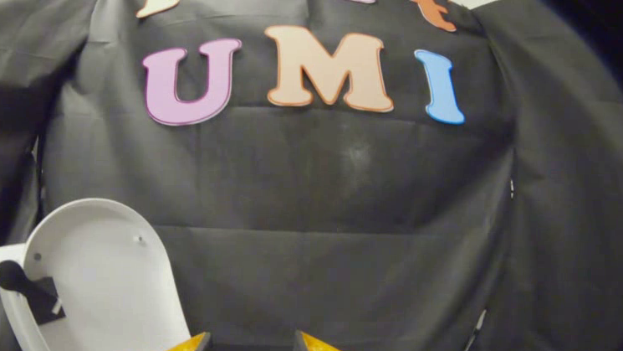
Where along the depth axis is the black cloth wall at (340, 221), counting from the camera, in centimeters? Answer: 73.6 centimeters.
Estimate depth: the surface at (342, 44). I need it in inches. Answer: 28.3 inches.
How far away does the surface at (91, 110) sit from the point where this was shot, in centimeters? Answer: 64.0 centimeters.
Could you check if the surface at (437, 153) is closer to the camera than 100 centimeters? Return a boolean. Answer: True
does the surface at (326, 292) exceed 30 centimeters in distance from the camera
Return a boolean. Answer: True
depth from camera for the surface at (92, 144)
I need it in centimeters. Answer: 63.3 centimeters.
